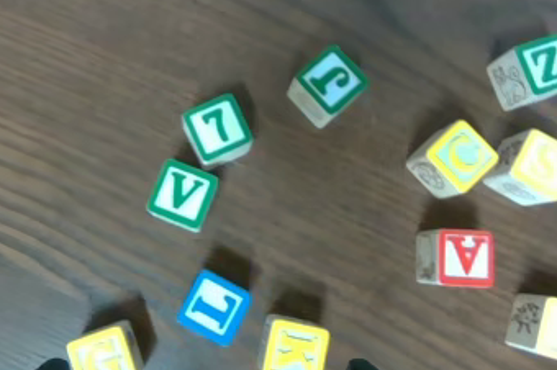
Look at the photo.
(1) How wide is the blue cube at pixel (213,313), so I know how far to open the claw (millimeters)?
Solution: 30 mm
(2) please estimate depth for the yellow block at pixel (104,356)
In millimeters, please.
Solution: 271 mm
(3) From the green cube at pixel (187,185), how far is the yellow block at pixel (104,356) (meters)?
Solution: 0.097 m
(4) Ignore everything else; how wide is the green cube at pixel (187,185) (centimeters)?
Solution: 2.9 cm
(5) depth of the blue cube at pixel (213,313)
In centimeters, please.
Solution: 27.3 cm
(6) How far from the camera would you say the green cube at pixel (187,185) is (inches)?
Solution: 11.1 in
